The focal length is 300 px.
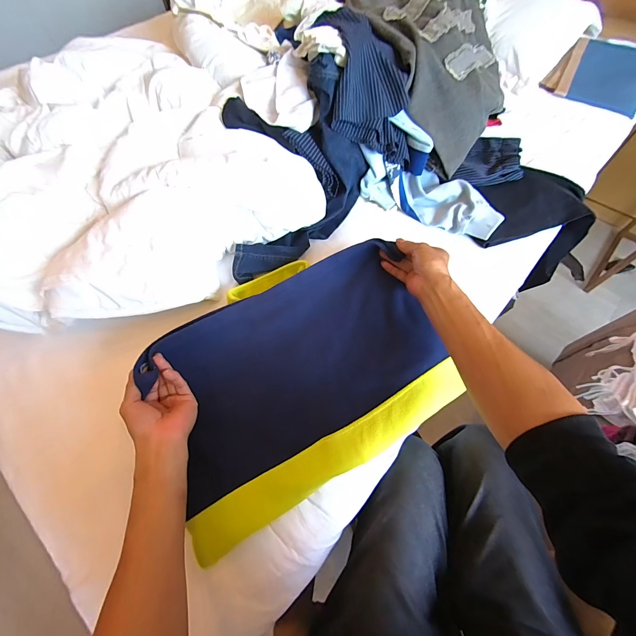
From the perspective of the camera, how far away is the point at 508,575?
0.41 m

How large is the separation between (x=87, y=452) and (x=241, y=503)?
0.945ft

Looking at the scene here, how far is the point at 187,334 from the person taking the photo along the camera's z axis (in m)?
0.47

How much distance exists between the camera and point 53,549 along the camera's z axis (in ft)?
1.41

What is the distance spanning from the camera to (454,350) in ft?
1.34

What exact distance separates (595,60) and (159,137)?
53.84 inches

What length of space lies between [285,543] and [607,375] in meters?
0.76

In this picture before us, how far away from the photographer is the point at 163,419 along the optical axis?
38.8 centimetres

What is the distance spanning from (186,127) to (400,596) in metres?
0.96

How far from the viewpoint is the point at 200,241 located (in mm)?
602

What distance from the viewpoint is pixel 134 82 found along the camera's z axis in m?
0.73

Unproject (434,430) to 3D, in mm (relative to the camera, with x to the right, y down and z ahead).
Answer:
(378, 362, 984)

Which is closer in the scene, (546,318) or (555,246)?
(555,246)

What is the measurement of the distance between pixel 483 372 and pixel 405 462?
21.2cm

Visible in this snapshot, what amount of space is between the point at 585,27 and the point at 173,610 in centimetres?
178.8

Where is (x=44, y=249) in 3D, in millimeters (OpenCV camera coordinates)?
(-516, -130, 563)

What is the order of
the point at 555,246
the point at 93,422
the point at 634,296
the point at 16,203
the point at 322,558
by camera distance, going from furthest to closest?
the point at 634,296 > the point at 555,246 > the point at 16,203 > the point at 93,422 > the point at 322,558

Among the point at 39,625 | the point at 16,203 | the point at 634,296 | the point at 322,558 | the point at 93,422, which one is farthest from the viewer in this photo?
the point at 634,296

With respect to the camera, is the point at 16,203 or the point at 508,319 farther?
the point at 508,319

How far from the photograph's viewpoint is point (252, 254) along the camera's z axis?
2.038ft

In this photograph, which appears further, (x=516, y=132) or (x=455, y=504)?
(x=516, y=132)

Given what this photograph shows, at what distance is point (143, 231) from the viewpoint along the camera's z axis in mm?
541

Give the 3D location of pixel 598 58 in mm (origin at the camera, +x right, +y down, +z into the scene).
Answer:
(911, -843, 986)
